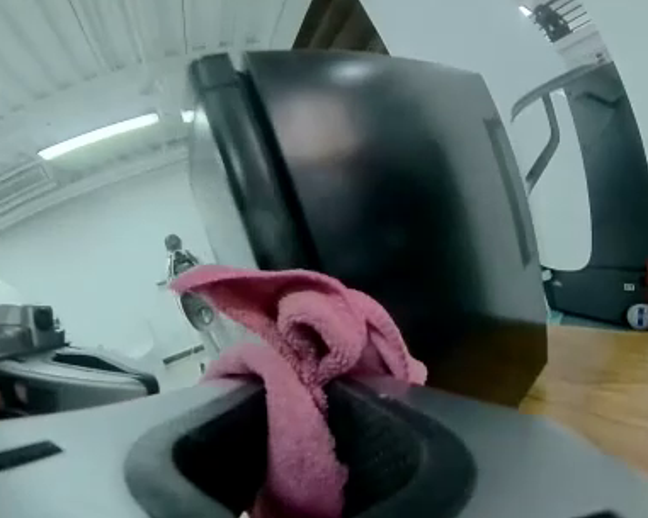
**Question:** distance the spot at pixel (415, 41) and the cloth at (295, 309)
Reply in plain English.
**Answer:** A string stretched from the spot at pixel (415, 41) to the cloth at (295, 309) would measure 1.63 metres.

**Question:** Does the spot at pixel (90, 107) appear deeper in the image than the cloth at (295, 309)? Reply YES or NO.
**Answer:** YES

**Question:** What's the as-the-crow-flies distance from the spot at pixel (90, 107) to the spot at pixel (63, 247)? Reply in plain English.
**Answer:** The segment joining the spot at pixel (90, 107) and the spot at pixel (63, 247) has a length of 2.08 metres.

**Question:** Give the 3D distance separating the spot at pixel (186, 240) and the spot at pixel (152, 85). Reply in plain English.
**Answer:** The distance from the spot at pixel (186, 240) to the spot at pixel (152, 85) is 2.11 metres.

